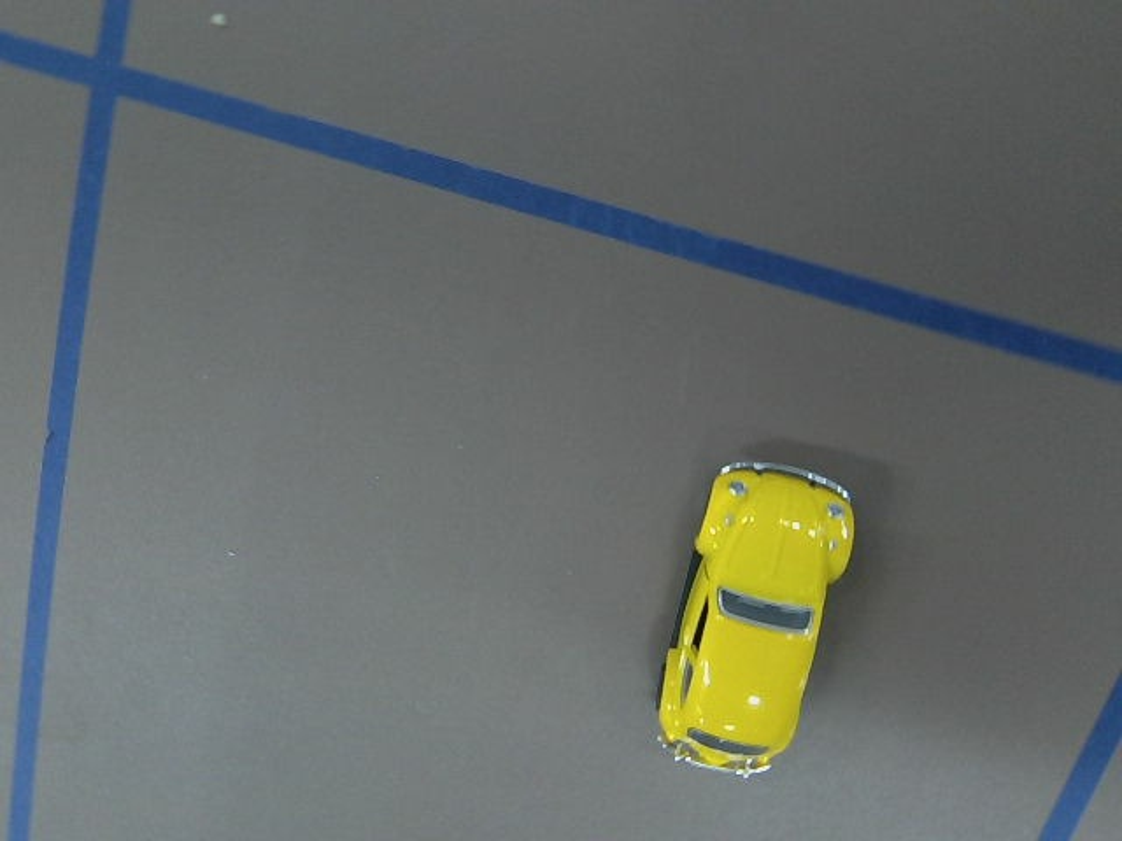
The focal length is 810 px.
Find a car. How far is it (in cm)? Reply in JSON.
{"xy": [774, 542], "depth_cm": 26.4}
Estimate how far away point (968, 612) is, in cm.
28.6
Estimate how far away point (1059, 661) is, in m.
0.285
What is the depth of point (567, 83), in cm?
27.2
